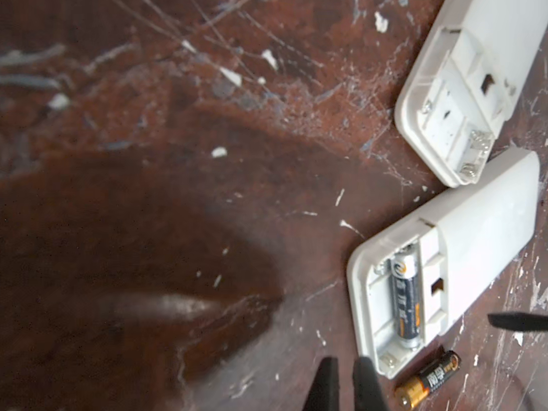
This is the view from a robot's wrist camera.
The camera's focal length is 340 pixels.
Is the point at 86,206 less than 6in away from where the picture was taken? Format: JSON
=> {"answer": true}
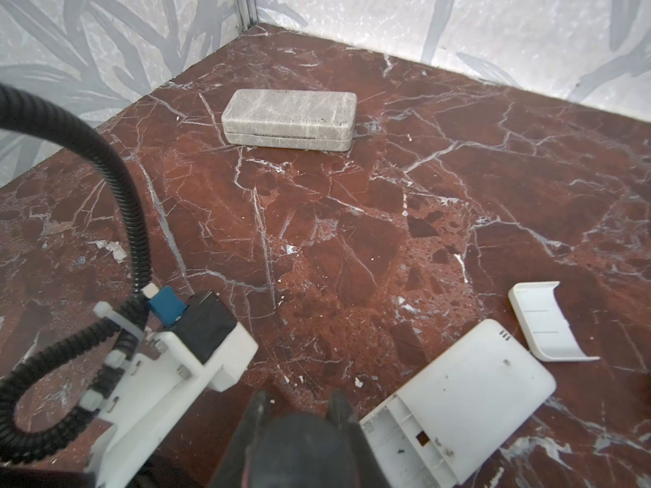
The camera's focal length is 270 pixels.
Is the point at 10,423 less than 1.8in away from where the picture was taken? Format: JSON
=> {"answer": false}
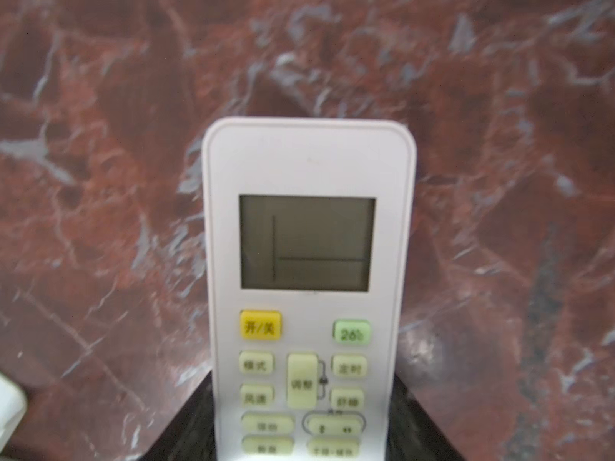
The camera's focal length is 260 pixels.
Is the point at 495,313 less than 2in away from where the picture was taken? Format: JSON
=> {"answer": false}
